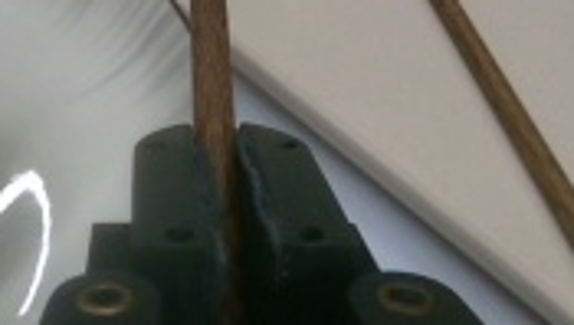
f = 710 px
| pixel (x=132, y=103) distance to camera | 6.6 inches |
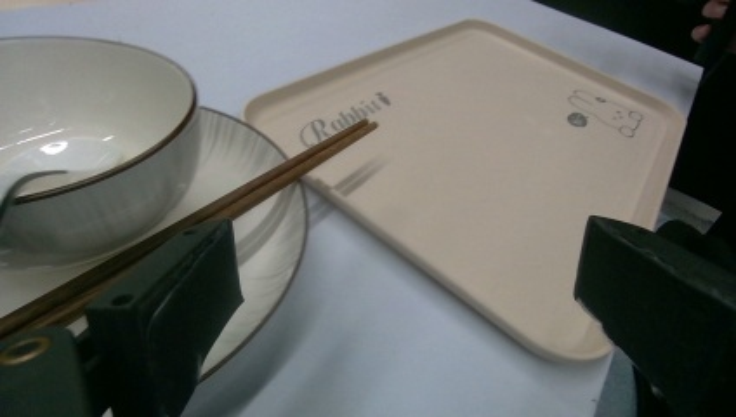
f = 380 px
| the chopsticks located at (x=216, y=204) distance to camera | 6.6 inches |
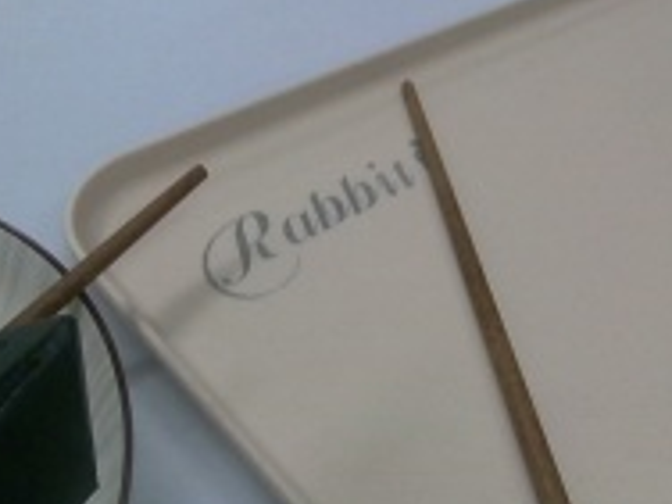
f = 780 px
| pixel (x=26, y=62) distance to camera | 11.9 inches |
